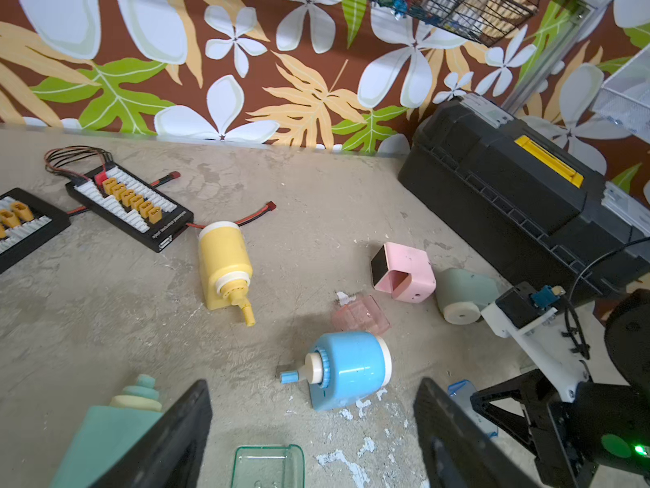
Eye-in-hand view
pixel x=364, y=300 or pixel x=589, y=407 farther away: Pixel x=364, y=300.
sensor-to-pixel x=633, y=206 distance: 46.9 cm.
pixel x=630, y=261 depth from viewpoint: 41.0 cm.
farther item, pixel x=490, y=225 vs pixel x=274, y=208: Pixel x=490, y=225.
